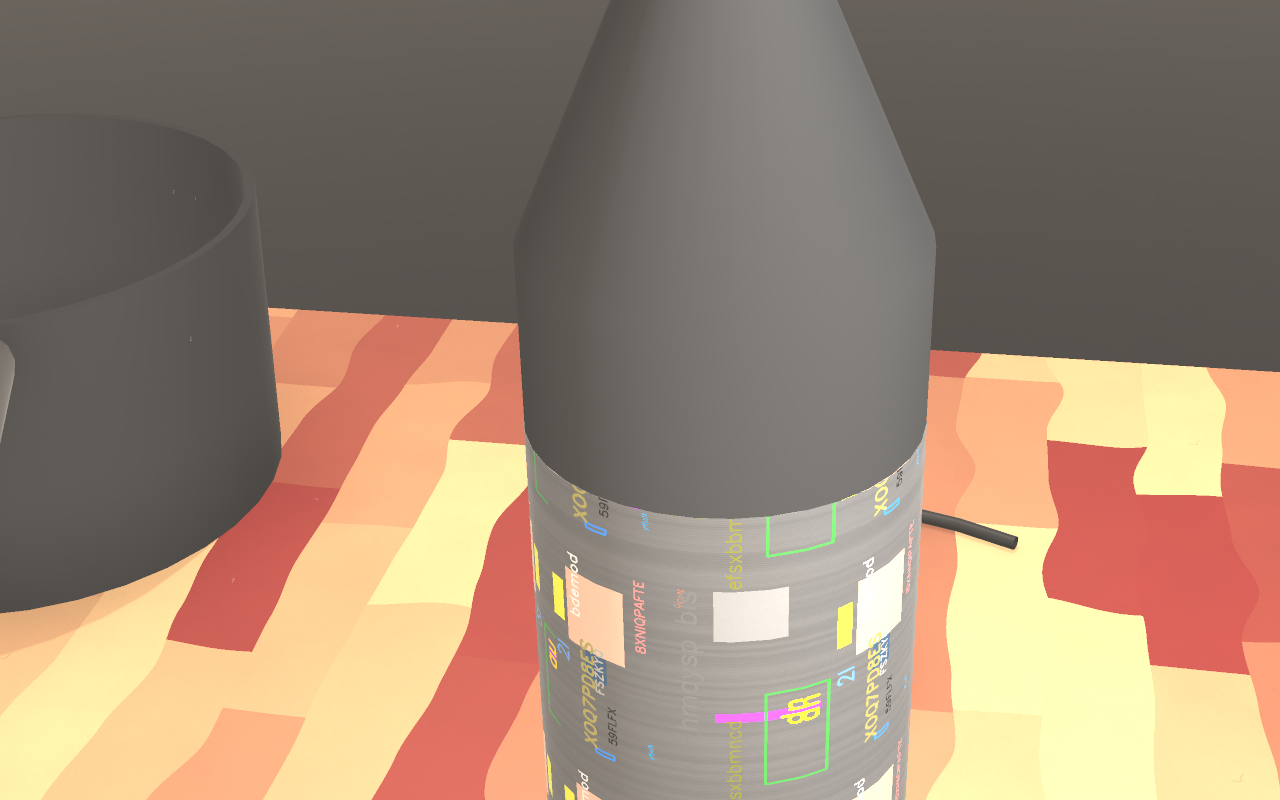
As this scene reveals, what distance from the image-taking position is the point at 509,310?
2.27 meters

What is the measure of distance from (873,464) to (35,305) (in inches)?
17.67

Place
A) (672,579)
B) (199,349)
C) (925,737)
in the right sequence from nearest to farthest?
(672,579)
(925,737)
(199,349)

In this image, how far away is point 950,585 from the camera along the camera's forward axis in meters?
0.57

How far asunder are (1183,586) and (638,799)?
25.9cm

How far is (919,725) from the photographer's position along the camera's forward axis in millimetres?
513

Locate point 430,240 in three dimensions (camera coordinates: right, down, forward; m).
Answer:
(-0.269, -0.205, 2.456)

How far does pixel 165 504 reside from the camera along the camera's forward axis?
57.9 cm

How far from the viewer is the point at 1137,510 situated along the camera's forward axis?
1.978ft

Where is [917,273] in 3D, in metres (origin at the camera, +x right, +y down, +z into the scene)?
(0.048, -0.022, 0.327)

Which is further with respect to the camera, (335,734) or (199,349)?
(199,349)

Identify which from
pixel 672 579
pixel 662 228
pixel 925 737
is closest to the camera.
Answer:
pixel 662 228

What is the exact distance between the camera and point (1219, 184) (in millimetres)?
2551

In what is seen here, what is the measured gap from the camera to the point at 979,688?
526mm

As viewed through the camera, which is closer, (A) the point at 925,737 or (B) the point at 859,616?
(B) the point at 859,616

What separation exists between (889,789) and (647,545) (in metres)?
0.09

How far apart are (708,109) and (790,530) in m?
0.07

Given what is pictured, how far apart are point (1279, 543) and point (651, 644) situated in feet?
1.01

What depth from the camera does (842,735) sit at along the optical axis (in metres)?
0.36

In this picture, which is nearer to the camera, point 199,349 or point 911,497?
point 911,497

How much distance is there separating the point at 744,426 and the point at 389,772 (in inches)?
8.69

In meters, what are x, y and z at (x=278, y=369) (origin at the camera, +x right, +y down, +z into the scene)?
(-0.132, -0.011, 0.699)

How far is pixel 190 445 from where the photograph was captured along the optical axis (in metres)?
0.58
